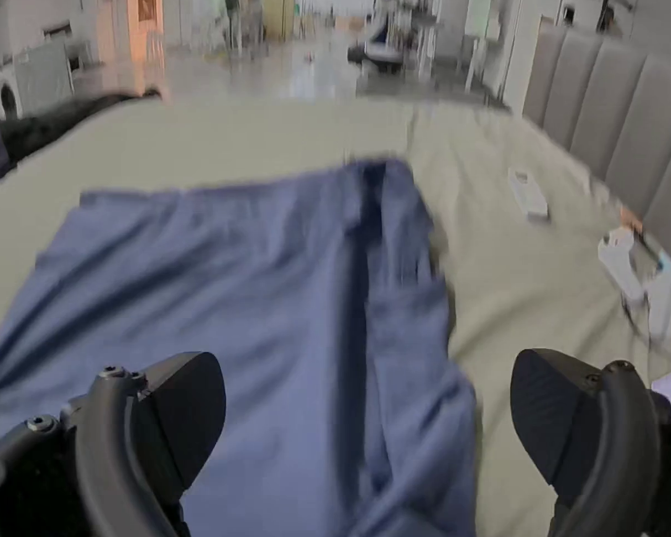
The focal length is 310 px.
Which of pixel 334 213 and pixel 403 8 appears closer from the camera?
pixel 334 213

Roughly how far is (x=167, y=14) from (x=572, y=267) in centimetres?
799.9

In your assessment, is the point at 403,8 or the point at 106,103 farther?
the point at 403,8

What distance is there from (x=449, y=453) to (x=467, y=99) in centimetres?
352.4

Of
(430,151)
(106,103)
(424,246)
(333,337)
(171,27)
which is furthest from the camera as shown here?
(171,27)

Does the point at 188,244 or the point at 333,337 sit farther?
the point at 188,244

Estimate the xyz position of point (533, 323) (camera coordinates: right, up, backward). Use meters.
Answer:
(0.223, -0.072, -0.313)

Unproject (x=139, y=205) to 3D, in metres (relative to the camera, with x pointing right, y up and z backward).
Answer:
(-0.326, 0.089, -0.451)

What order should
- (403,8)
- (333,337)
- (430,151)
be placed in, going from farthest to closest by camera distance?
(403,8) > (430,151) > (333,337)

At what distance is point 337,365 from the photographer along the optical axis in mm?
277

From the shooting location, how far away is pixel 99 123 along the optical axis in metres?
0.774

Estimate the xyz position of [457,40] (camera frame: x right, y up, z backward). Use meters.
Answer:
(1.960, 3.676, -3.891)

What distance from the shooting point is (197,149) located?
601 millimetres

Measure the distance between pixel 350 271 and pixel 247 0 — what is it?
22.662 ft

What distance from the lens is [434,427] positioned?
232mm

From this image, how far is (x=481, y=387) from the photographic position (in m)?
0.267

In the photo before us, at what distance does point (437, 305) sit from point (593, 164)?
24.51 inches

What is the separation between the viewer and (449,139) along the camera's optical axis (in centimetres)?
67.2

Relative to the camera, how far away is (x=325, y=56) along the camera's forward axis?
14.231 feet

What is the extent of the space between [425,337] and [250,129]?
623 millimetres

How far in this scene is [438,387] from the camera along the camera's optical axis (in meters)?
0.262

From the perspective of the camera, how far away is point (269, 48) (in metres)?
4.902

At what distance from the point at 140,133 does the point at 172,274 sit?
57.4 cm
